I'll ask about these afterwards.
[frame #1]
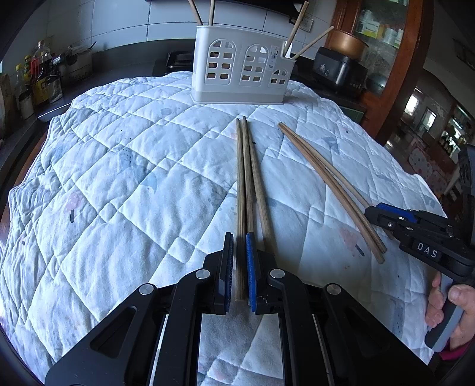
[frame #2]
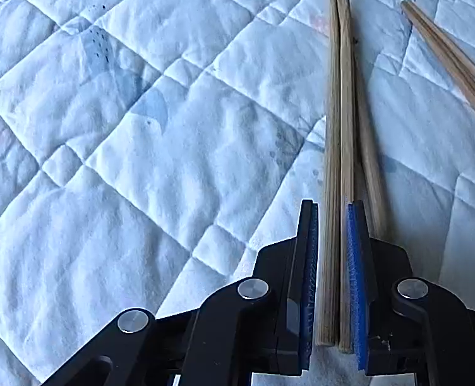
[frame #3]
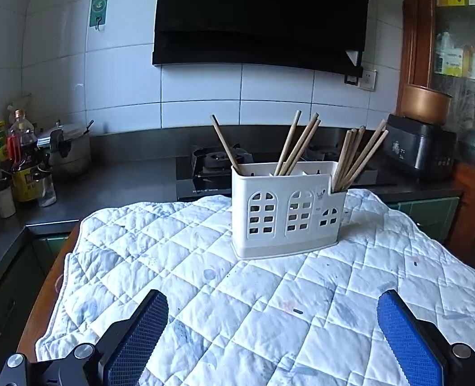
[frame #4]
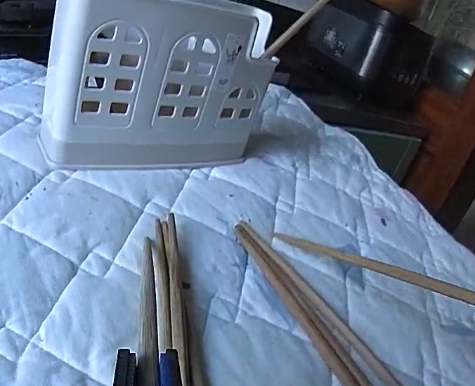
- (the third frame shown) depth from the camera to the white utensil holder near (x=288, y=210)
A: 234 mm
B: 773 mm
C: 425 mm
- C: 425 mm
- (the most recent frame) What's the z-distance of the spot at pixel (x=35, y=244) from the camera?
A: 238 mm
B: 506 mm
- A: 238 mm
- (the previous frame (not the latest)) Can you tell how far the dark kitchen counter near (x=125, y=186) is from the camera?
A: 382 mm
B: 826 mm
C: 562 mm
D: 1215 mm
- B: 826 mm
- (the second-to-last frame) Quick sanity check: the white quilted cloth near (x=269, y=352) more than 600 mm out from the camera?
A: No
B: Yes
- A: No
